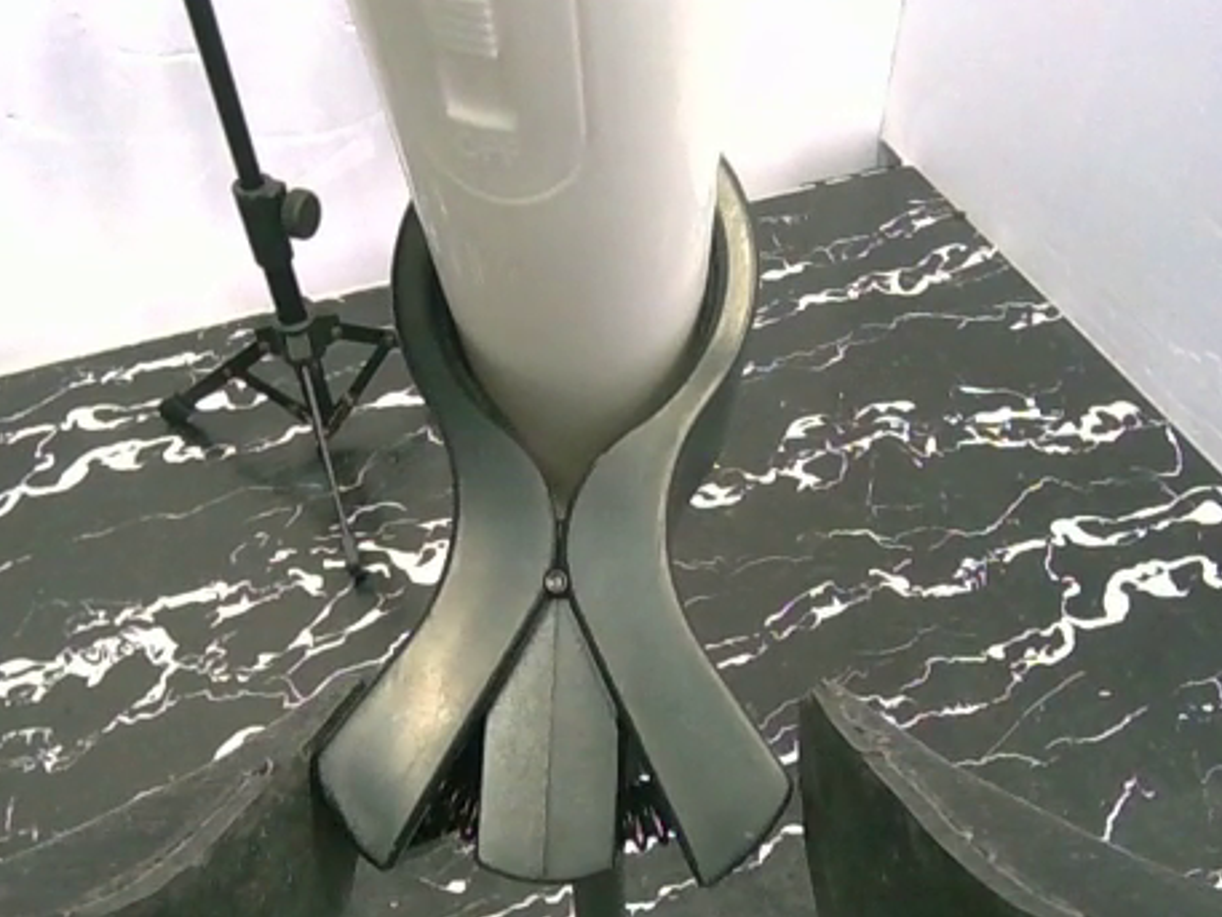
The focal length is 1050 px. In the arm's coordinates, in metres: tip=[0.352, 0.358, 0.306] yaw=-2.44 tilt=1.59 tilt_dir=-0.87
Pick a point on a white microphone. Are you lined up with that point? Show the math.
White microphone: at (533, 44)
Spot straight below the gripper: (581, 708)
Gap right in the image ≈ -0.001 m
Gap up in the image ≈ -0.003 m
Image right, in the arm's axes = (cos(yaw), sin(yaw)) = (cos(-2.44), sin(-2.44)) = (-0.764, -0.645)
Image up, in the arm's axes = (-sin(yaw), cos(yaw)) = (0.645, -0.764)
Move = gap right * image right + gap up * image up = -0.001 * (-0.764, -0.645) + (-0.003) * (0.645, -0.764) = (-0.001, 0.003) m
Goal = tip + move = (0.352, 0.358) + (-0.001, 0.003) = (0.351, 0.361) m
Length of the move = sqrt((-0.001)^2 + 0.003^2) = 0.003 m
Lined up (within 0.02 m)? 0.003 < 0.02, so yes
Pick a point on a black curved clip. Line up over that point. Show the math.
Black curved clip: at (552, 717)
Spot straight below the gripper: (581, 708)
Gap right in the image ≈ -0.003 m
Gap up in the image ≈ -0.017 m
Image right, in the arm's axes = (cos(yaw), sin(yaw)) = (cos(-2.44), sin(-2.44)) = (-0.764, -0.645)
Image up, in the arm's axes = (-sin(yaw), cos(yaw)) = (0.645, -0.764)
Move = gap right * image right + gap up * image up = -0.003 * (-0.764, -0.645) + (-0.017) * (0.645, -0.764) = (-0.009, 0.015) m
Goal = tip + move = (0.352, 0.358) + (-0.009, 0.015) = (0.343, 0.373) m
Length of the move = sqrt((-0.009)^2 + 0.015^2) = 0.017 m
Already lined up (within 0.02 m)? 0.017 < 0.02, so yes
